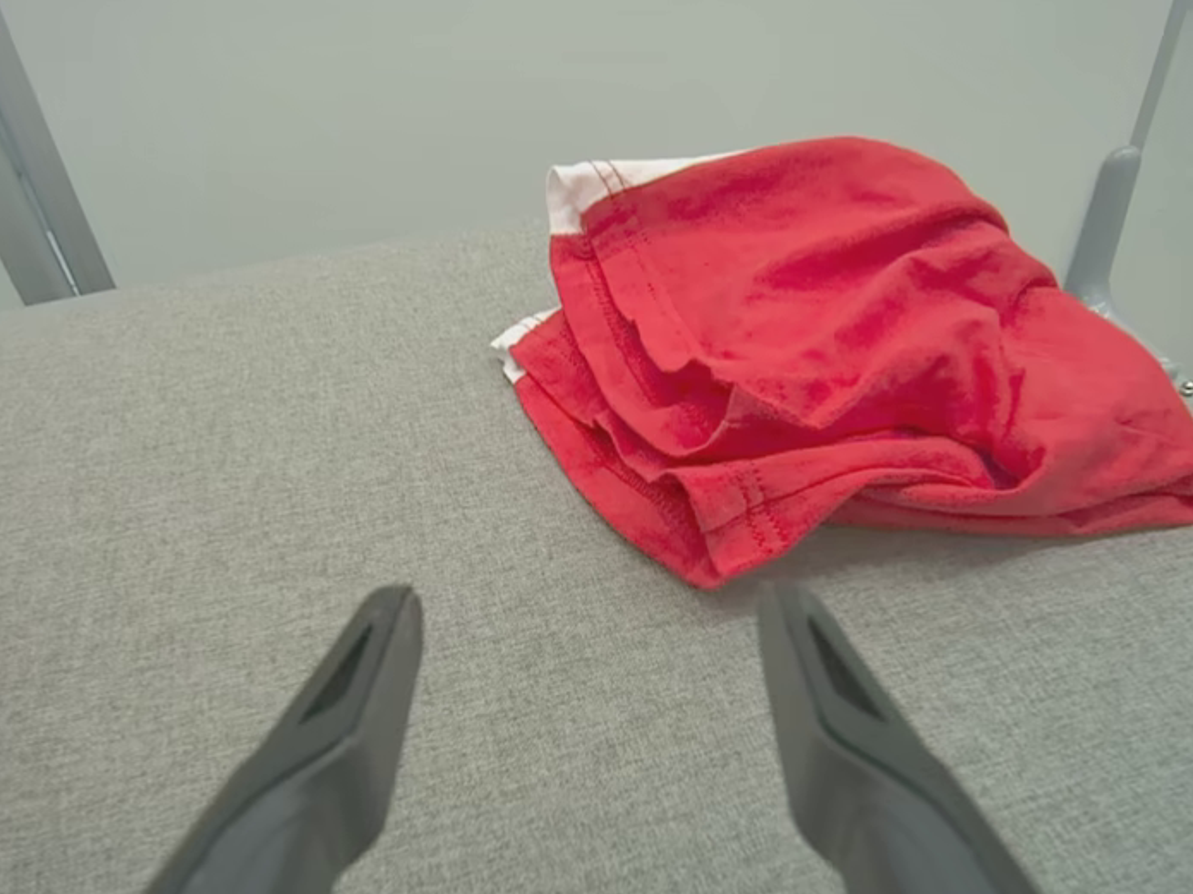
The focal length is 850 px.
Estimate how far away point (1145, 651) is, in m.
0.199
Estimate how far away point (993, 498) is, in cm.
19.8
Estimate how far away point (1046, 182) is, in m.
0.828
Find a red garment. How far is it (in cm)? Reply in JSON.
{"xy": [812, 361], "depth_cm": 21.3}
